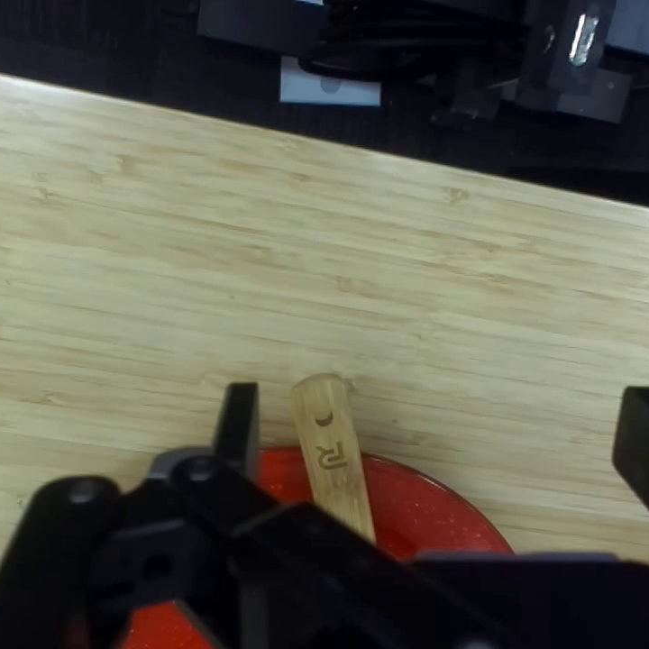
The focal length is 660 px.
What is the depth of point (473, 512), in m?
0.31
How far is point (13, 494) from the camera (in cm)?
30.6
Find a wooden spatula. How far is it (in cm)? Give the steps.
Position in the image: (322, 408)
Endpoints: (306, 466), (360, 455)
Apparent span = √((360 - 306)² + (466 - 455)²) = 55 px
Actual span ≈ 2.3 cm
Distance from the camera = focal length × actual span / apparent span = 660 × 2.3 / 55 = 27.6 cm
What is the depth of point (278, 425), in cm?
31.0
